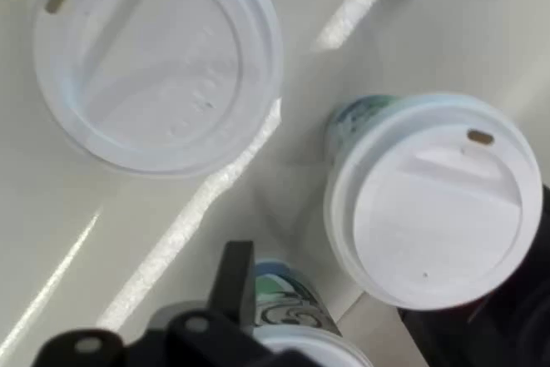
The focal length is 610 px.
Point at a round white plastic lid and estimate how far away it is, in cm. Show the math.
Location: (433, 199)
Edges: (362, 286), (510, 122)
Span in pixels = √((510 − 362)² + (286 − 122)²) = 221 px
Physical span ≈ 8.7 cm
Distance = focal length × physical span ÷ span in pixels = 610 × 8.7 ÷ 221 = 24.0 cm
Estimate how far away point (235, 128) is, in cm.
21.7
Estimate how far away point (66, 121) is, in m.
0.207
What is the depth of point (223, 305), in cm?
12.5
